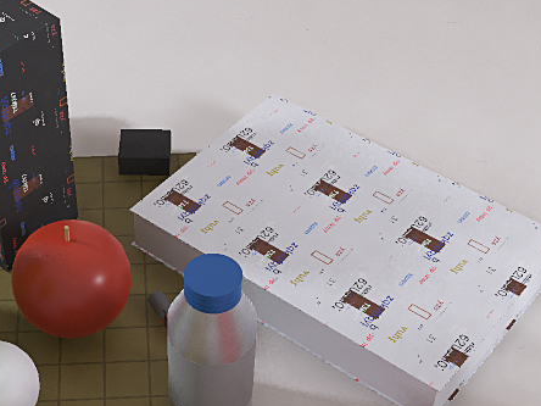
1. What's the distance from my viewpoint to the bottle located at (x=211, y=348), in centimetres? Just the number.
58.9
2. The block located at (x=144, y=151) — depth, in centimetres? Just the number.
78.5
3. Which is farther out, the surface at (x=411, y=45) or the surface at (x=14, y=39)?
surface at (x=411, y=45)
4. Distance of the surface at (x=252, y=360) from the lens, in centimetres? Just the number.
61.9
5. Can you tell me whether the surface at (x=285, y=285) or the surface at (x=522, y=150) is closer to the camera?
surface at (x=285, y=285)
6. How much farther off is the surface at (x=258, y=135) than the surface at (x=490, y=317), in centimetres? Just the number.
10.7
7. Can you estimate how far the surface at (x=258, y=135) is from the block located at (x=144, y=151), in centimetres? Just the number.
7.9
